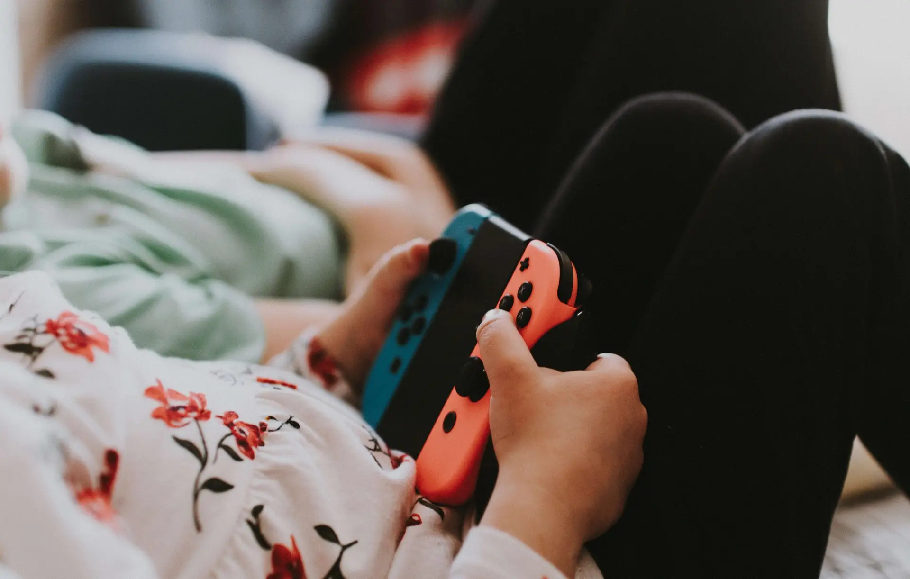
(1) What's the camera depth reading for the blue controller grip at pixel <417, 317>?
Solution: roughly 16.1 in
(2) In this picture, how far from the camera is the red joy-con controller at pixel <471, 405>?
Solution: roughly 13.7 in
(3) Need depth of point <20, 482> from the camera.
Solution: roughly 10.8 in
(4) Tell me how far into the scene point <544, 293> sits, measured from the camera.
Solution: roughly 13.5 in
